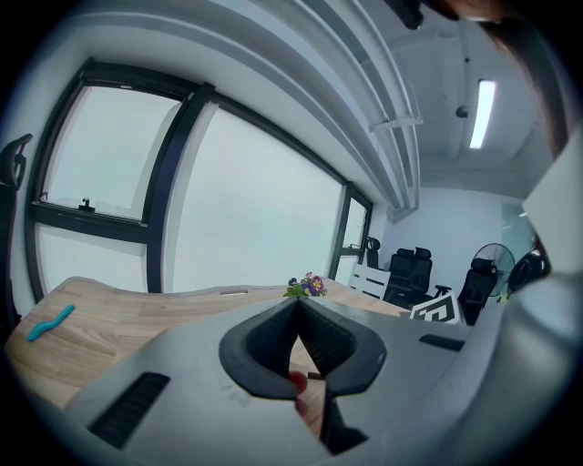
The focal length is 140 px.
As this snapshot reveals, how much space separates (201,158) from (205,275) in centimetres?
72.3

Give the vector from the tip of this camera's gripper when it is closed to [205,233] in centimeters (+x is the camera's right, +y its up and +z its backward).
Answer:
(-54.3, 3.9, -64.5)

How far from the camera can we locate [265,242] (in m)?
1.032

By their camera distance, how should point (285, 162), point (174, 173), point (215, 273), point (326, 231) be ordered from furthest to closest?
point (326, 231)
point (285, 162)
point (215, 273)
point (174, 173)

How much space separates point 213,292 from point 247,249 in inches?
19.17

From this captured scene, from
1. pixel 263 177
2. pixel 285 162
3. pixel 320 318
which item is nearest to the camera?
pixel 320 318

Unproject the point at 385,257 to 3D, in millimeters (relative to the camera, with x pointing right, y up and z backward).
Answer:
(1994, -563, -2610)

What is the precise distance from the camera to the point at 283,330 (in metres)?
0.087

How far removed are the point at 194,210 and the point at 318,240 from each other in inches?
44.96

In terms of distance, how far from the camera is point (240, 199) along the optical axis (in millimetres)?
865

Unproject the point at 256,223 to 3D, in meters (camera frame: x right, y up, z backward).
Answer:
(-0.264, 0.055, -0.964)

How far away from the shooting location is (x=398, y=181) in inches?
61.37

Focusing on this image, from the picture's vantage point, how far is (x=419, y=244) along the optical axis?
217.4cm

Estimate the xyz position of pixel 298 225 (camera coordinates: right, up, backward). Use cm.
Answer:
(4.6, 5.2, -122.1)

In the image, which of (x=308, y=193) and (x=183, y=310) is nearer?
(x=183, y=310)

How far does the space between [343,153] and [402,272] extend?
2.199 metres

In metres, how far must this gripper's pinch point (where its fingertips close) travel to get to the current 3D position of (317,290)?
0.376

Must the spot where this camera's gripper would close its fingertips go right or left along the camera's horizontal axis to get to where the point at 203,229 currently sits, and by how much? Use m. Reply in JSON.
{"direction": "left", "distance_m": 0.550}

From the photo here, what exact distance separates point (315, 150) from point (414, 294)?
86.42 inches

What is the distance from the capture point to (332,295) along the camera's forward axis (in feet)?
2.170

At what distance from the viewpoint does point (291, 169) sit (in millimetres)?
1090

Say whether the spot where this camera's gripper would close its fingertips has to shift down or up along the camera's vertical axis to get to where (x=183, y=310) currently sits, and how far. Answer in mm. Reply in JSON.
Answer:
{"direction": "down", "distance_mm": 189}

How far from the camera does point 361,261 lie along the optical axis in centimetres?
220.7

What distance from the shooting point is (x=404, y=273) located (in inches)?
75.37

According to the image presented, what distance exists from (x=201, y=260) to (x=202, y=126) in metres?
0.822

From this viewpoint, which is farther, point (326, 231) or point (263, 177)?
point (326, 231)

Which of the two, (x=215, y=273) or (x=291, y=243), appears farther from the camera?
(x=291, y=243)
